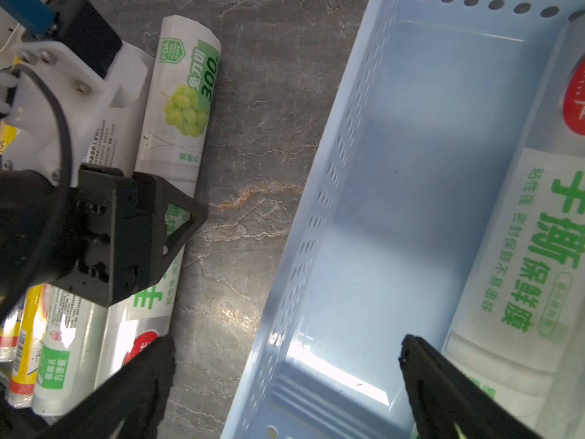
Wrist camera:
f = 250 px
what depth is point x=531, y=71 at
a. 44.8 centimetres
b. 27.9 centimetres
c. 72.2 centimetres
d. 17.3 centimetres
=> d
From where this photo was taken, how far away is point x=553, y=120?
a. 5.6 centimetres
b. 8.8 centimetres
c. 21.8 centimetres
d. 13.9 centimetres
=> d
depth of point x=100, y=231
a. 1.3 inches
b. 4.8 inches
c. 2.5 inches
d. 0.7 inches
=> b
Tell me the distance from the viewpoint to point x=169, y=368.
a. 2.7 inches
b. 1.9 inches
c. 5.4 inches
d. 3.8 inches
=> d
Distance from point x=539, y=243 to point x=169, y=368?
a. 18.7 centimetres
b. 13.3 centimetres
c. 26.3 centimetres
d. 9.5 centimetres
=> a
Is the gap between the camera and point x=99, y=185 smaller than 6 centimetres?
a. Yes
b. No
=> b
